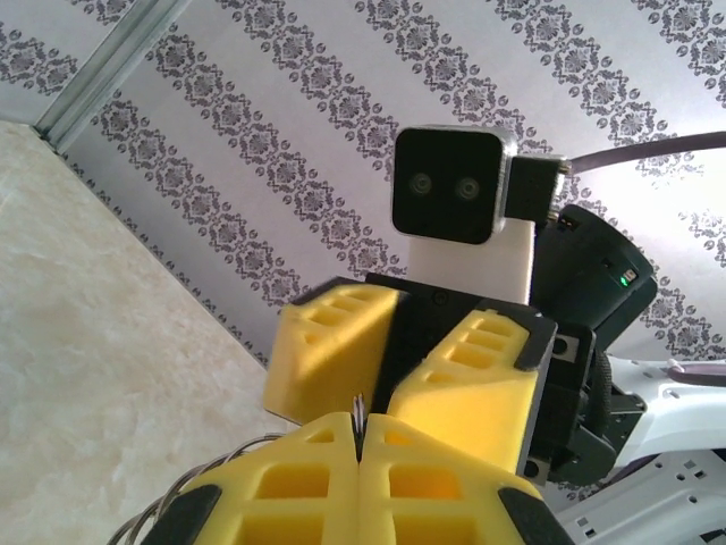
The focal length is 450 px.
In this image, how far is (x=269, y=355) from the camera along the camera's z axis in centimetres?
72.2

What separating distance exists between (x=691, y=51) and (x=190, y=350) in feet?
2.52

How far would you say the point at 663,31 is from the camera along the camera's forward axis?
60.4 cm

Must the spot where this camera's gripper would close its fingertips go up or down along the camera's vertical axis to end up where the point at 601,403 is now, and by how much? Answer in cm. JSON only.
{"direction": "down", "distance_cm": 4.0}

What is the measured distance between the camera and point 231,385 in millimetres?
537

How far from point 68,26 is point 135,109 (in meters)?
0.13

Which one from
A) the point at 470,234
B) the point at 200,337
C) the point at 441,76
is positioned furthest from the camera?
the point at 441,76

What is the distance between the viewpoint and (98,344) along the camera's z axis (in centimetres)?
41.3

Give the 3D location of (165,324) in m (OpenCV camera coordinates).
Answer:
(-0.224, 0.056, 0.522)

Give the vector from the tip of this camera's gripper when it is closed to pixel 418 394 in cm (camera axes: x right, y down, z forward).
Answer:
(1.3, -0.9, 0.3)

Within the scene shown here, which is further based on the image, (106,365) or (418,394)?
(106,365)

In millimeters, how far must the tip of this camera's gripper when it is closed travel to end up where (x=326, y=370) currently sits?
30

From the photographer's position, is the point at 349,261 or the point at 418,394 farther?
the point at 349,261

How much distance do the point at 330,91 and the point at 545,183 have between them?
558 millimetres

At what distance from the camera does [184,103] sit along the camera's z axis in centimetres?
67.4

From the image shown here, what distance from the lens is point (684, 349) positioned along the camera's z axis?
2.200ft

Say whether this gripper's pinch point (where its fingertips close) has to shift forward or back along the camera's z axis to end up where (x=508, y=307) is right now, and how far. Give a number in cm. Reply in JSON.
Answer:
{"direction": "forward", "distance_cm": 5.7}

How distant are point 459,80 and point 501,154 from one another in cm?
54.1

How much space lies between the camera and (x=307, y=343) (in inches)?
4.64

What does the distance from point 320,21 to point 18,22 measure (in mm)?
373

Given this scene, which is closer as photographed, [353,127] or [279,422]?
[279,422]

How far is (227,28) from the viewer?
25.66 inches

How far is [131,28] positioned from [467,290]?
690 mm

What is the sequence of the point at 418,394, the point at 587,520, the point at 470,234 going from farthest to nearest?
the point at 587,520, the point at 470,234, the point at 418,394

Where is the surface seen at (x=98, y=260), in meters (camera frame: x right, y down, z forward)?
(-0.295, -0.018, 0.508)

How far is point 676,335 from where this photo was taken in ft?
2.19

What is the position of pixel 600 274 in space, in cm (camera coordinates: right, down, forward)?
(12.2, -0.1, 22.1)
